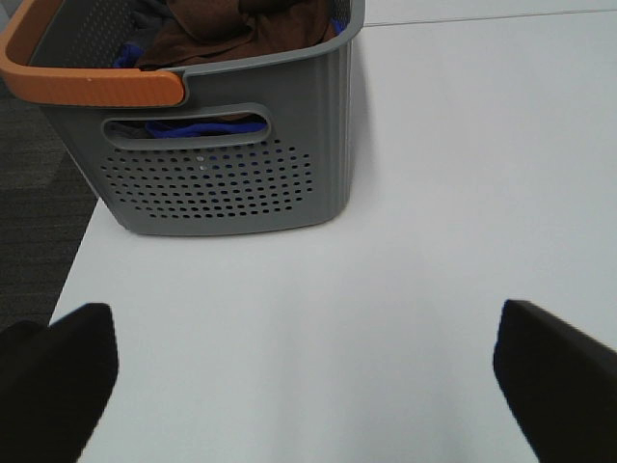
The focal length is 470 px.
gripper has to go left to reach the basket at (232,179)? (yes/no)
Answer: Yes
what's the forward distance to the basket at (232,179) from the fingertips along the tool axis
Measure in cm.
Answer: 26.8
